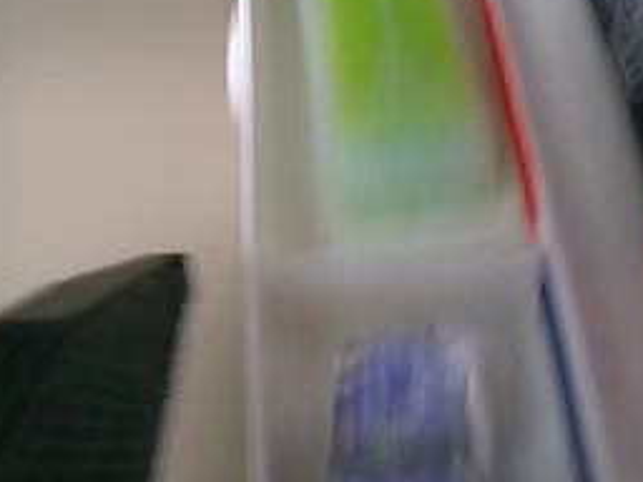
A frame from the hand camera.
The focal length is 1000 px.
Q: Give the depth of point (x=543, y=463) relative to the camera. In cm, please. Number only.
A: 12.8
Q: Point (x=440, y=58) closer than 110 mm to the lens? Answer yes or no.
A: No.
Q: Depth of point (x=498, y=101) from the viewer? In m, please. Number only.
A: 0.151
